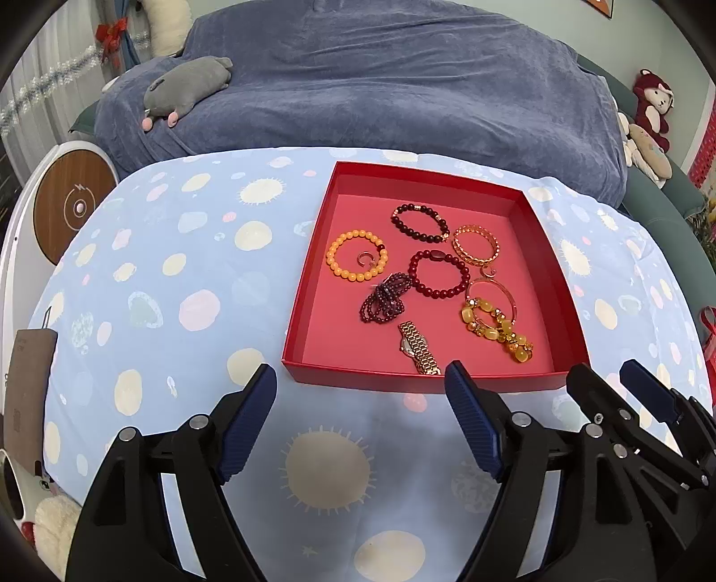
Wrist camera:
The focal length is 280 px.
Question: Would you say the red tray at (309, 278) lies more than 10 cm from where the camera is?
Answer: yes

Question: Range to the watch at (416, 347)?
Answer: ~21.7 cm

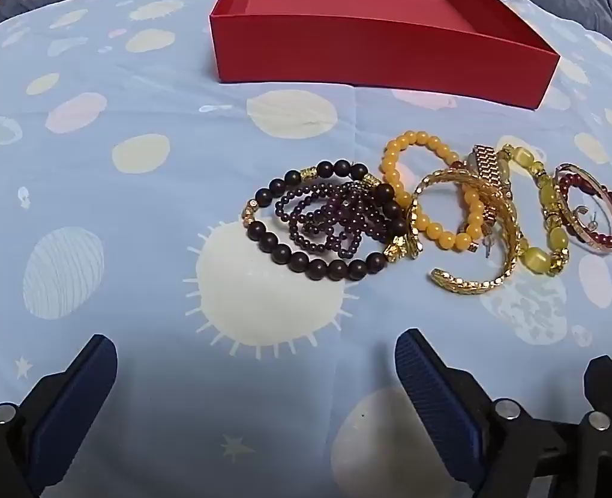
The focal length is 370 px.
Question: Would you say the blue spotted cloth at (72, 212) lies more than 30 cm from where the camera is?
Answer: no

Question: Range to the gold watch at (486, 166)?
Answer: ~17.6 cm

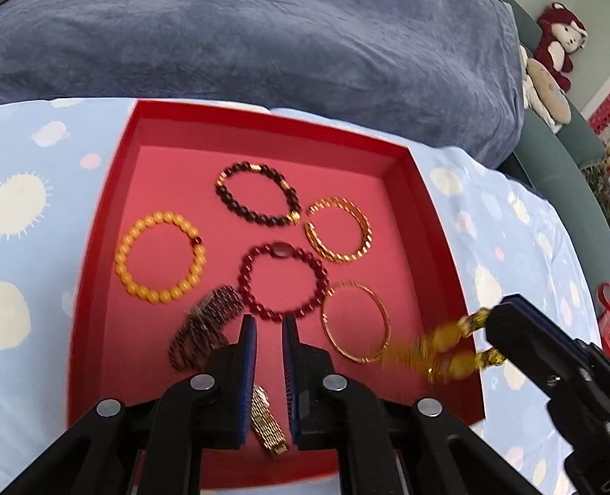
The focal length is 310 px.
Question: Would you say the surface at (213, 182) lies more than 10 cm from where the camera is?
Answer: yes

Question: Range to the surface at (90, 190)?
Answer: ~19.1 cm

